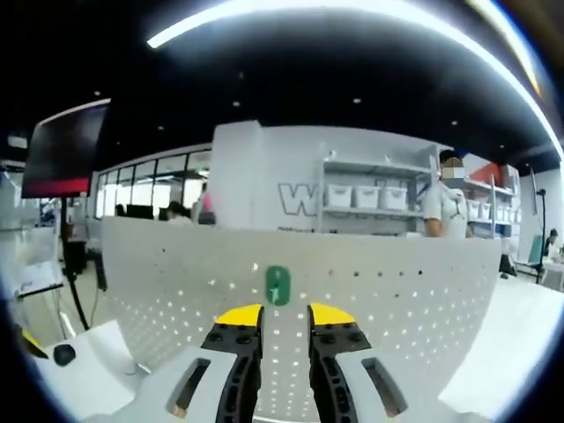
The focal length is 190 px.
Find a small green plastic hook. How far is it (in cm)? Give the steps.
Pixel: (278, 285)
Edges: (265, 285), (290, 285)
Size in pixels = 290 - 265 = 25 px
True size ≈ 2.6 cm
Distance = focal length * true size / size in pixels = 190 * 2.6 / 25 = 19.8 cm
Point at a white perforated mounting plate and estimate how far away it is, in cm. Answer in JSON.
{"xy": [397, 300], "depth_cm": 16.4}
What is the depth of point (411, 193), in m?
2.354
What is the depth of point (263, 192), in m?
2.783
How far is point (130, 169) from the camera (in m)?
3.758
